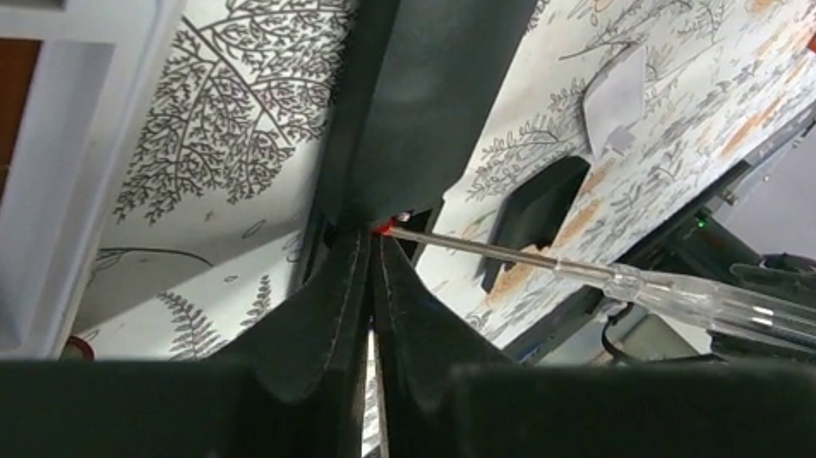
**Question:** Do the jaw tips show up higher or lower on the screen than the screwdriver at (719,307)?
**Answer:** Higher

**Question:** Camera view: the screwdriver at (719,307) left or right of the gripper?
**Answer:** Right

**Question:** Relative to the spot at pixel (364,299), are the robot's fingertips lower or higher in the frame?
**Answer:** Higher

